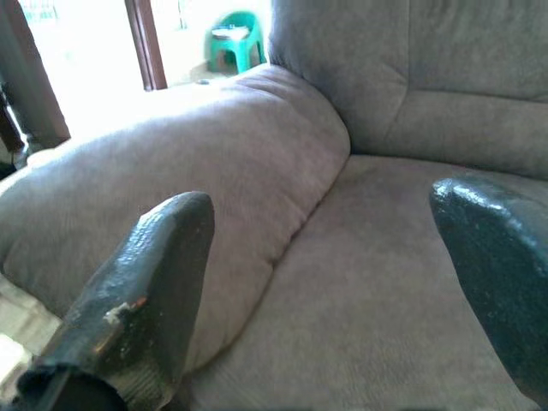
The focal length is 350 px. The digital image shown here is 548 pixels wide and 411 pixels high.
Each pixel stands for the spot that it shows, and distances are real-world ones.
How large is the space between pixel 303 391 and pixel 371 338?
0.077 m

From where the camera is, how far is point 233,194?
353 millimetres

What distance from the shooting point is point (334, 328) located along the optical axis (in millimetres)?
326

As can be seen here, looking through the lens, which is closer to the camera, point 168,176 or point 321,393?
point 321,393

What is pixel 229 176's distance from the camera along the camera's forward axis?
0.364 m

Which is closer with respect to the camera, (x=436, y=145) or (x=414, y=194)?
(x=414, y=194)

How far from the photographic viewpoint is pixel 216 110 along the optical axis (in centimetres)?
45.8

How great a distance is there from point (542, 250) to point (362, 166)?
1.797 ft

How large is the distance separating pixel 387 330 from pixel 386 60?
453 millimetres

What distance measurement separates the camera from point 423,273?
0.360m

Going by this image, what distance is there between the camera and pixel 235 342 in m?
0.330

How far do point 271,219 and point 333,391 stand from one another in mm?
175

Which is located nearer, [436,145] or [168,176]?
[168,176]

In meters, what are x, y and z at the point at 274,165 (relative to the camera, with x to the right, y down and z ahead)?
(0.000, -0.042, 0.423)

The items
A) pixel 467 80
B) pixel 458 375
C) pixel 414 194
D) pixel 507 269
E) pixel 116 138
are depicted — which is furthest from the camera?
pixel 467 80

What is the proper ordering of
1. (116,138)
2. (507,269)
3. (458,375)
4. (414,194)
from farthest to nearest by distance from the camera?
(414,194)
(116,138)
(458,375)
(507,269)

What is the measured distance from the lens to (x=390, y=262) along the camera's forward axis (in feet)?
1.236

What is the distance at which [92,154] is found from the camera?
34.0 cm

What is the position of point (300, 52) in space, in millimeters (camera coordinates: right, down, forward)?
(49, -273, 635)

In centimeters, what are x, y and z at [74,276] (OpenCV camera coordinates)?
(-15.6, 6.0, 26.6)

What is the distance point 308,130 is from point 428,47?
0.245 metres

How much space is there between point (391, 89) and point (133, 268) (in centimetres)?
61.0

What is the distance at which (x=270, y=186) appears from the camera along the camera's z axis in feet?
1.306
